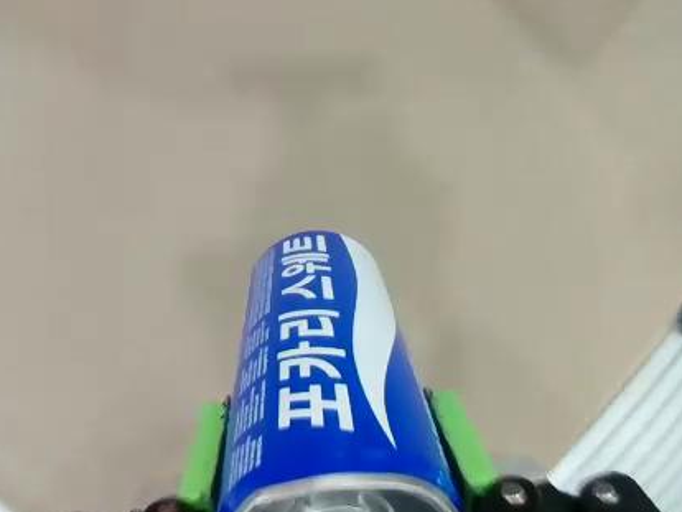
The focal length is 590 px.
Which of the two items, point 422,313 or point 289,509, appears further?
point 422,313

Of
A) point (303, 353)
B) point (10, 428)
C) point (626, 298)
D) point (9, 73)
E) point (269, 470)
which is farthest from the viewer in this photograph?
point (626, 298)

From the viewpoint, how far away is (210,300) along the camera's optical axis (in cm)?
34.6

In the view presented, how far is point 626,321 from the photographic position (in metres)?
0.376

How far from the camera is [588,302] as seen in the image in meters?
0.371

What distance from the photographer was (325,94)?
337 millimetres

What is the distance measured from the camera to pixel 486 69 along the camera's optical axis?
1.131 feet

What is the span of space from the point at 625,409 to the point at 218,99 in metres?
0.481

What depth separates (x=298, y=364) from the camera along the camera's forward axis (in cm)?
12.6

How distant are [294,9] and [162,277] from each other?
17.7cm

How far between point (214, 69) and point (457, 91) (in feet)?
0.472

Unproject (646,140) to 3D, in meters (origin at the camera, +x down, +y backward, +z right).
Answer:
(-0.078, -0.361, 0.206)

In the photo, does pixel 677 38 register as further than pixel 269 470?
Yes

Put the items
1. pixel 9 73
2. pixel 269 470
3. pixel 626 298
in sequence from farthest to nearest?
pixel 626 298 > pixel 9 73 > pixel 269 470

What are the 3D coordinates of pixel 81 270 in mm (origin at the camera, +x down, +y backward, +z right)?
(9, -335, -156)

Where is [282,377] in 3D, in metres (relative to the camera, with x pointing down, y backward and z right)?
(0.026, -0.124, -0.012)

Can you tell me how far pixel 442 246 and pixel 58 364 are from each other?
0.819ft

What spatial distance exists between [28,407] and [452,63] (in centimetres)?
34.4

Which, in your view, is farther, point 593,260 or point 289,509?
point 593,260

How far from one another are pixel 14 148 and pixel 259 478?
306 mm

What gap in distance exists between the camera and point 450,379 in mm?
367

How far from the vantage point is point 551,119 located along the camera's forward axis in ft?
1.156

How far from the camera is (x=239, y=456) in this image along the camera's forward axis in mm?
109
